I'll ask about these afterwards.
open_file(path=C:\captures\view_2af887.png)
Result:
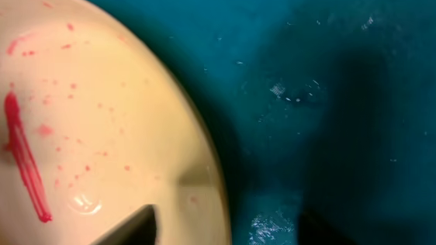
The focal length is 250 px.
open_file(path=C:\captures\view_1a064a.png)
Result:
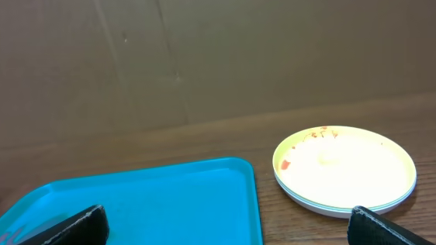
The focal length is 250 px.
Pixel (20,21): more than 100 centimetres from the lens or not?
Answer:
No
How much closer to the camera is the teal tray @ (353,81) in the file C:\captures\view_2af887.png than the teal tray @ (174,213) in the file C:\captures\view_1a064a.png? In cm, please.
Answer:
28.1 centimetres
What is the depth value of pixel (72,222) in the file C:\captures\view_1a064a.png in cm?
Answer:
7.7 centimetres
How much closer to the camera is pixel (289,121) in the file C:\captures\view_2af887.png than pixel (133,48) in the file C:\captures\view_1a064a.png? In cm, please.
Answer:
50.5 centimetres
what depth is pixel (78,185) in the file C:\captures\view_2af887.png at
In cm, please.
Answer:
12.7 centimetres
